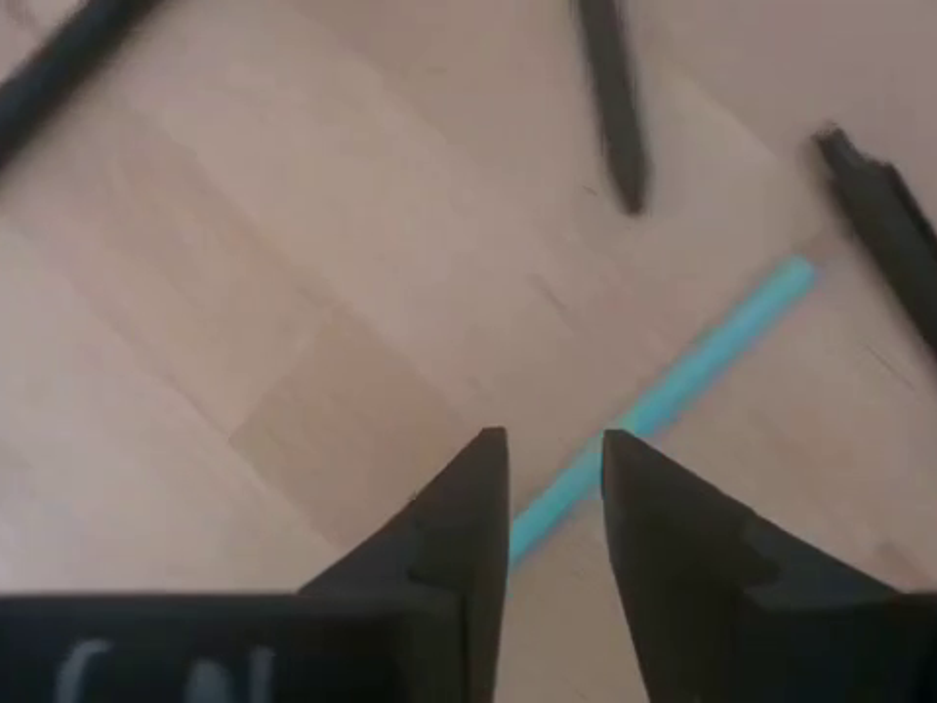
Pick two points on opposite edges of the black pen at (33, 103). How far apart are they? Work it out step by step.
Real size ≈ 1.4 cm
Opposite edges: (8, 78), (48, 118)
Apparent size = √((48 - 8)² + (118 - 78)²) = 57 px
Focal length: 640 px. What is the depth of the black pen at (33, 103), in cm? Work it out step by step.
Depth = focal length × real size / apparent size = 640 × 1.4 / 57 = 15.7 cm
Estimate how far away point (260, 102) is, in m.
0.161
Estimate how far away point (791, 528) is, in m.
0.066
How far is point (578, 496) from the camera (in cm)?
15.2
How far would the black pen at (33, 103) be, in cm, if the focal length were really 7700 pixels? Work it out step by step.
Depth = focal length × real size / apparent size = 7700 × 1.4 / 57 = 189.1 cm
